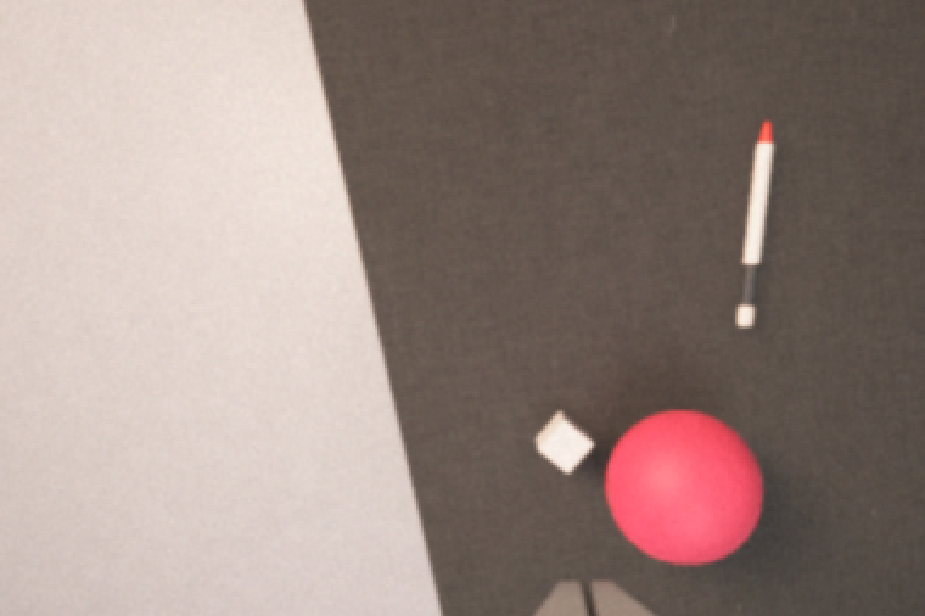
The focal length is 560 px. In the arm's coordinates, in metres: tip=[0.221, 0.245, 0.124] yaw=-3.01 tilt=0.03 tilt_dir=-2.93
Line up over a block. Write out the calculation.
Block: pixel (563, 441)
Going straight down, the gripper lands at: (541, 418)
Gap right in the picture: about 0.009 m
Gap up in the picture: about -0.007 m
Picture right, in the arm's axes = (cos(yaw), sin(yaw)) = (cos(-3.01), sin(-3.01)) = (-0.991, -0.131)
Picture up, in the arm's axes = (-sin(yaw), cos(yaw)) = (0.131, -0.991)
Move = gap right * picture right + gap up * picture up = 0.009 * (-0.991, -0.131) + (-0.007) * (0.131, -0.991) = (-0.010, 0.006) m
New position = tip + move = (0.221, 0.245) + (-0.010, 0.006) = (0.211, 0.251) m
Distance to move = sqrt((-0.010)^2 + 0.006^2) = 0.012 m
Lined up before the move (within 0.02 m)? 0.012 < 0.02, so yes
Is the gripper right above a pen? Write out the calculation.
Pen: pixel (755, 227)
Going straight down, the gripper lands at: (541, 418)
Gap right in the picture: about 0.102 m
Gap up in the picture: about 0.095 m
Picture right, in the arm's axes = (cos(yaw), sin(yaw)) = (cos(-3.01), sin(-3.01)) = (-0.991, -0.131)
Picture up, in the arm's axes = (-sin(yaw), cos(yaw)) = (0.131, -0.991)
Move = gap right * picture right + gap up * picture up = 0.102 * (-0.991, -0.131) + 0.095 * (0.131, -0.991) = (-0.089, -0.108) m
New position = tip + move = (0.221, 0.245) + (-0.089, -0.108) = (0.132, 0.137) m
Distance to move = sqrt((-0.089)^2 + (-0.108)^2) = 0.140 m
Lined up (within 0.02 m)? 0.140 >= 0.02, so no
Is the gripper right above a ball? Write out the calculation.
Ball: pixel (685, 488)
Going straight down, the gripper lands at: (541, 418)
Gap right in the picture: about 0.054 m
Gap up in the picture: about -0.013 m
Picture right, in the arm's axes = (cos(yaw), sin(yaw)) = (cos(-3.01), sin(-3.01)) = (-0.991, -0.131)
Picture up, in the arm's axes = (-sin(yaw), cos(yaw)) = (0.131, -0.991)
Move = gap right * picture right + gap up * picture up = 0.054 * (-0.991, -0.131) + (-0.013) * (0.131, -0.991) = (-0.055, 0.006) m
New position = tip + move = (0.221, 0.245) + (-0.055, 0.006) = (0.166, 0.251) m
Distance to move = sqrt((-0.055)^2 + 0.006^2) = 0.055 m
Lined up (within 0.02 m)? 0.055 >= 0.02, so no
